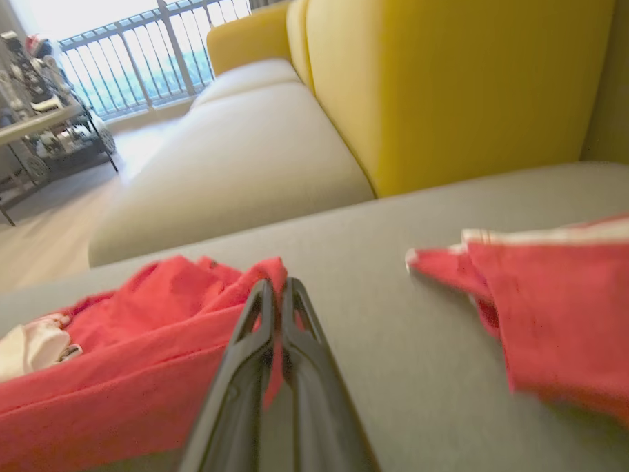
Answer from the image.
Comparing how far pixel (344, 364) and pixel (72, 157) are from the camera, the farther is pixel (72, 157).
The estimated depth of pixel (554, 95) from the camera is 0.5m.
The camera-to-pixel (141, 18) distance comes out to 2.8m.
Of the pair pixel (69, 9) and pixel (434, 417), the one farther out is pixel (69, 9).
